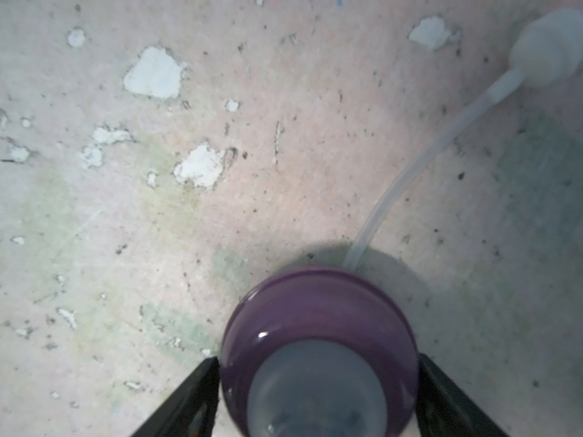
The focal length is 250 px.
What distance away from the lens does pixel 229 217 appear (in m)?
0.095

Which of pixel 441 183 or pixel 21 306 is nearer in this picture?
pixel 441 183

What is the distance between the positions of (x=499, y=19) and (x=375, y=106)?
0.161 feet

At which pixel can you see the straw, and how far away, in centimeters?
(420, 159), 8.6 centimeters

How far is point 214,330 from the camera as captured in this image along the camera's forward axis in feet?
0.322

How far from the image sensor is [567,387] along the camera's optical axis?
0.276ft

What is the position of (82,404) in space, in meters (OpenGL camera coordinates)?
(-0.087, -0.072, -0.107)

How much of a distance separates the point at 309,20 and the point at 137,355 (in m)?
0.136

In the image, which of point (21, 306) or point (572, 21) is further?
point (21, 306)

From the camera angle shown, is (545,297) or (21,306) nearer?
(545,297)

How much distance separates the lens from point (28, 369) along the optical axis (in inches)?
4.26

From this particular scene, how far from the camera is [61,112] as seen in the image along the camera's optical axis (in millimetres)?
100

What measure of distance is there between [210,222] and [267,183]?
26mm

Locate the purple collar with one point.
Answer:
(318, 303)

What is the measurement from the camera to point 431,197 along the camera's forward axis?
87 mm

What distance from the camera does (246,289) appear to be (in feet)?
0.315

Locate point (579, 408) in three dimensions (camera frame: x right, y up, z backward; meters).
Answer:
(0.110, -0.068, -0.084)

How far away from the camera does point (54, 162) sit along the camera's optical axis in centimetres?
10.1
